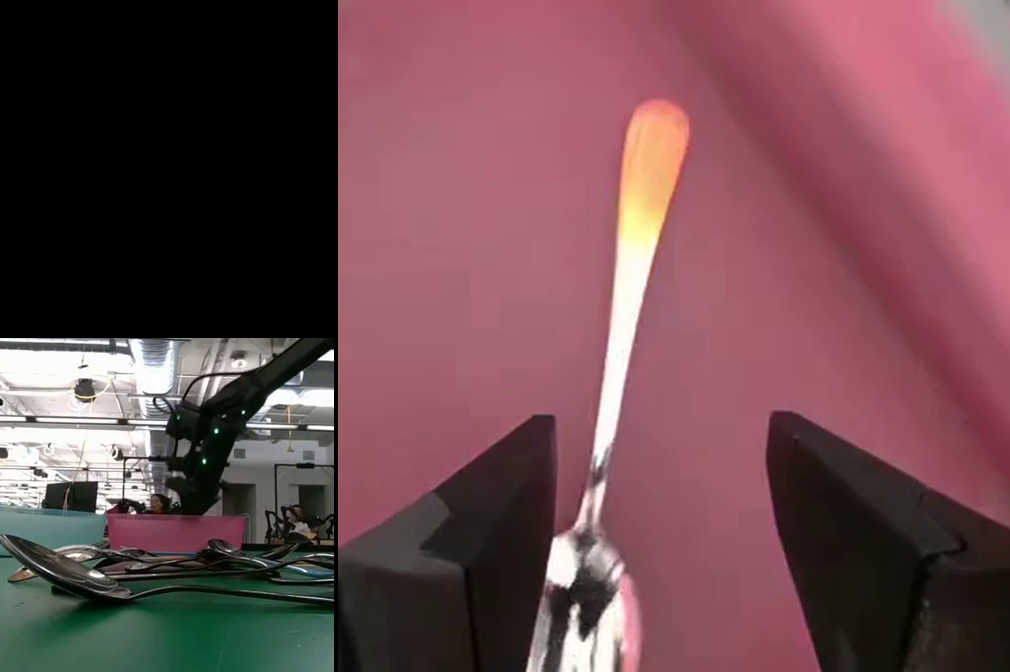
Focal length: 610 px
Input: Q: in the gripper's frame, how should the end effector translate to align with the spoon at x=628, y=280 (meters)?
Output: 0.002 m left, 0.009 m up
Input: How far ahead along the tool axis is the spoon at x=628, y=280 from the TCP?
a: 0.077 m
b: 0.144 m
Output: a
